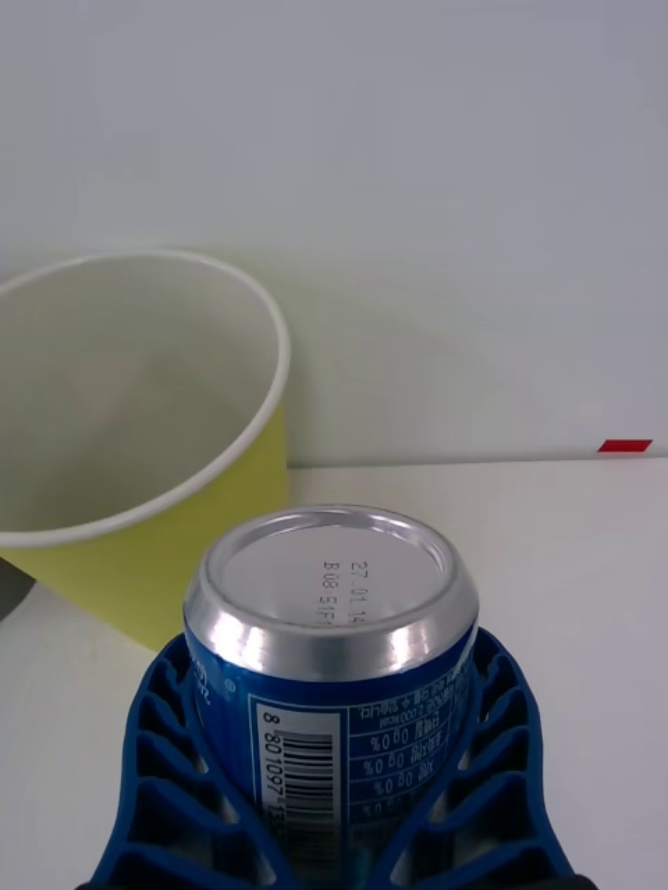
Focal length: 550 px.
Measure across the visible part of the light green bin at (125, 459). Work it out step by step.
Real size ≈ 26.1 cm
Opposite edges: (145, 253), (145, 645)
Size in the image = 645 − 253 = 392 px
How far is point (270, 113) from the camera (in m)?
0.28
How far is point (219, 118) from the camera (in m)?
0.28
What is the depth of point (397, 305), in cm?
37.5
